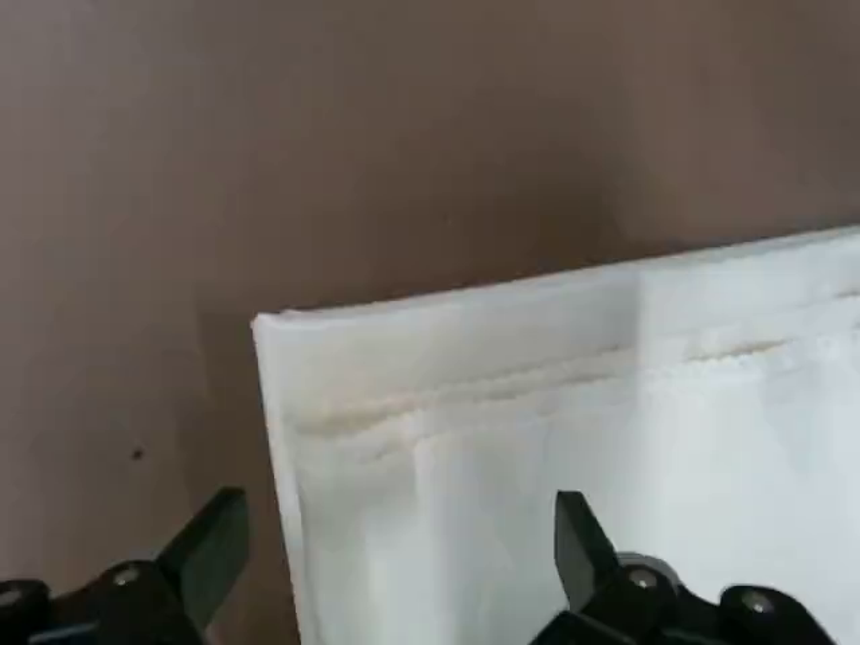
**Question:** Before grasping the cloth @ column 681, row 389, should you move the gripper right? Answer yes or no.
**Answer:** Yes

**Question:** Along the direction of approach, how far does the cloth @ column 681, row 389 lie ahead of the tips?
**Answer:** 0.067 m

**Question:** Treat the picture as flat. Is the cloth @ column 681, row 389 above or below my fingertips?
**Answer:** Above

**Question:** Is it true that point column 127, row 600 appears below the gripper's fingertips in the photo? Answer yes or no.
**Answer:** Yes

